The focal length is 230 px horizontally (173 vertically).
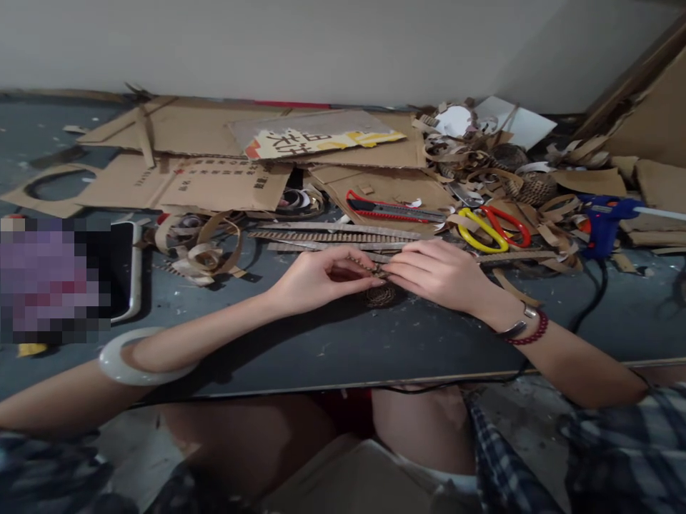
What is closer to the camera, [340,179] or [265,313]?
[265,313]

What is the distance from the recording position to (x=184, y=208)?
1.033ft

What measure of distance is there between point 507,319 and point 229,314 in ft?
0.857

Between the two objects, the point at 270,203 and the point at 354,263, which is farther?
the point at 270,203

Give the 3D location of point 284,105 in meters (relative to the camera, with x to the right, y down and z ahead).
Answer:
(-0.112, -0.402, 0.478)

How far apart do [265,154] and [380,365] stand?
38.5cm

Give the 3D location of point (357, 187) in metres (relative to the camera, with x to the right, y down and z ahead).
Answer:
(0.023, -0.137, 0.338)

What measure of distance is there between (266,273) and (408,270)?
179mm

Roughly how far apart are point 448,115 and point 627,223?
0.374m

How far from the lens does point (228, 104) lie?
473mm

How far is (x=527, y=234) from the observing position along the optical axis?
29.0 cm

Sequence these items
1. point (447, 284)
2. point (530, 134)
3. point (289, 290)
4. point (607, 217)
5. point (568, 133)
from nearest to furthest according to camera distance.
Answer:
point (447, 284), point (289, 290), point (607, 217), point (530, 134), point (568, 133)

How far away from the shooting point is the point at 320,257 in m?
0.222

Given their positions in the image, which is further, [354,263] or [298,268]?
[354,263]

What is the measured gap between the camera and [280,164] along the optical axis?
36.3 cm

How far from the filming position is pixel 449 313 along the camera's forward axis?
0.834 ft

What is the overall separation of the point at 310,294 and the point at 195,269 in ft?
0.465

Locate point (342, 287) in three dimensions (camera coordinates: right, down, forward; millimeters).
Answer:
(0, 40, 227)

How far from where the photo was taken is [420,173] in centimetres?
35.6

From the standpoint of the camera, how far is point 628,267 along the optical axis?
0.267m

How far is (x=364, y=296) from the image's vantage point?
0.251 metres

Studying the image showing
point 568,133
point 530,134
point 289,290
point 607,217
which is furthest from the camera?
point 568,133

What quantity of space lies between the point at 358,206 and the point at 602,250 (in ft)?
1.141
